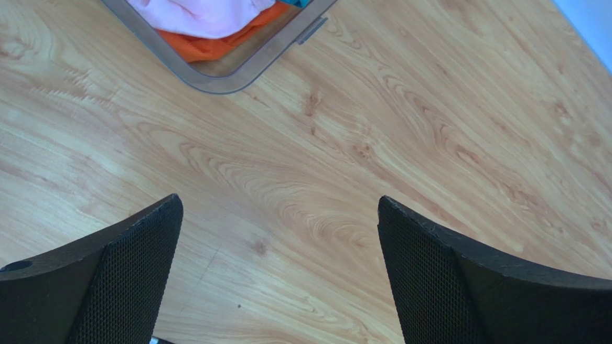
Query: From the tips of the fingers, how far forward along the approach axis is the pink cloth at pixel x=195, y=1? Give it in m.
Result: About 0.186 metres.
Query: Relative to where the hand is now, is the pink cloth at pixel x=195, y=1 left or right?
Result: Left.
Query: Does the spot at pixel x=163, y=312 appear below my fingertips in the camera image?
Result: Yes.
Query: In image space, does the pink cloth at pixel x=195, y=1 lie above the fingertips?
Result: Yes.
